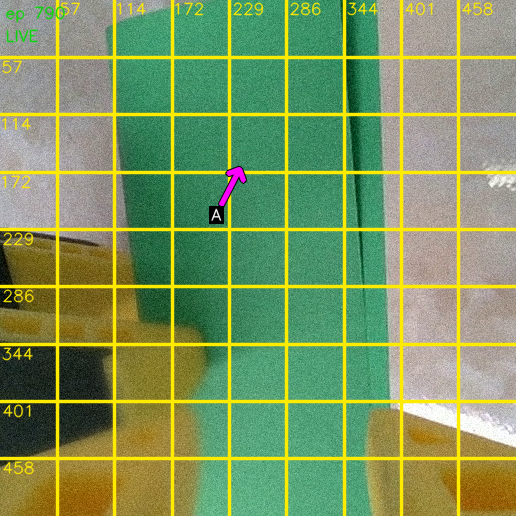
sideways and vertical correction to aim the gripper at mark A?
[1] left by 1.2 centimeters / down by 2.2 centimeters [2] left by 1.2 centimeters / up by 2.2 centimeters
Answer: 2
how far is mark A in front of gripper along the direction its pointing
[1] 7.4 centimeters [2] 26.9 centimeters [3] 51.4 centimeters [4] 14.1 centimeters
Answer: 1
